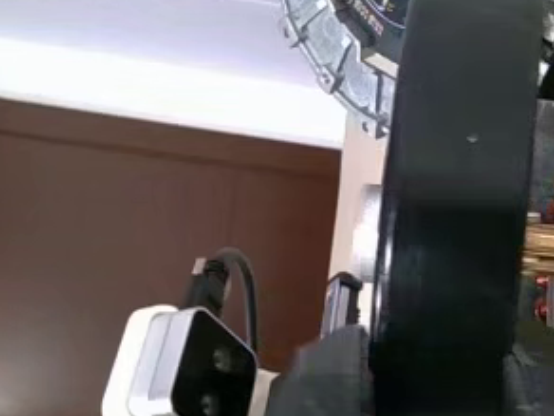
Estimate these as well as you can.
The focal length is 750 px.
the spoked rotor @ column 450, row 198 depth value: 7.9 centimetres.
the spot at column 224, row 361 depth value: 28.1 centimetres.
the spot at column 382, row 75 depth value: 18.1 centimetres.
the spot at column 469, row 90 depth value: 8.3 centimetres.
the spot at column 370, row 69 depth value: 18.2 centimetres.
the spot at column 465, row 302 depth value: 7.7 centimetres.
